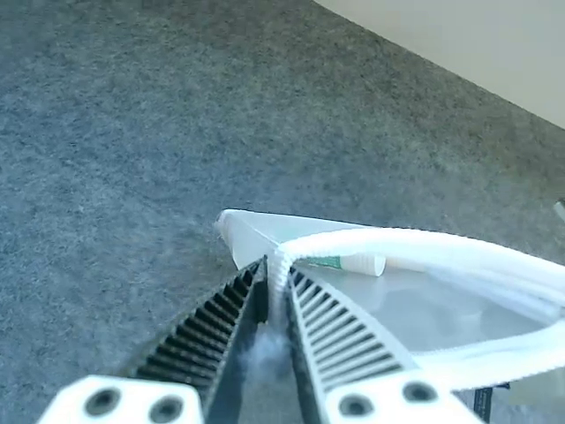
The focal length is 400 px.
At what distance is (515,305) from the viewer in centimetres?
14.6

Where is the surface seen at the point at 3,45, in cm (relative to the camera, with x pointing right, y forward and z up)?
(-26.3, 37.7, 15.8)

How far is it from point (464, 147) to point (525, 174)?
7.7cm

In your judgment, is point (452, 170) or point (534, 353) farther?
point (452, 170)

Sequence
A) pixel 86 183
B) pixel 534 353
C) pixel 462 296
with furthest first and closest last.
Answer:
pixel 86 183 > pixel 462 296 > pixel 534 353

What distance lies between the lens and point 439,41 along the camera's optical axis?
0.438 metres

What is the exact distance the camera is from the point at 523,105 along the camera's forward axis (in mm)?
466

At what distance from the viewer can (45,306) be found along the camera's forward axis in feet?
0.999

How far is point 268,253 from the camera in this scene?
0.135 metres

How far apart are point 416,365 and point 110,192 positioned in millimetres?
318

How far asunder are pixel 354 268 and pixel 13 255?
0.279m

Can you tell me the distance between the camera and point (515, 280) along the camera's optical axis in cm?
14.4

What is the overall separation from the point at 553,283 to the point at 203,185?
285 mm

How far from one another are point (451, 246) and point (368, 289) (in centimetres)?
3.8

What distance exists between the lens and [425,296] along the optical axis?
0.158m

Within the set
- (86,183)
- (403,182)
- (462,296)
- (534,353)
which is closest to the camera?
(534,353)

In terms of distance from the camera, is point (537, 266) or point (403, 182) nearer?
point (537, 266)

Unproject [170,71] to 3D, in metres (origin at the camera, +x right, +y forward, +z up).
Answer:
(-0.111, 0.404, 0.141)

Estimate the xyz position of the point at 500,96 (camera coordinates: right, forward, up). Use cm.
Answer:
(25.7, 46.7, 13.5)

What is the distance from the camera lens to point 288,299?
0.394ft

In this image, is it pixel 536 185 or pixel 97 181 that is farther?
pixel 536 185

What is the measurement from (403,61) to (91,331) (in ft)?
1.413

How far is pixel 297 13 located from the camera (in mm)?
467
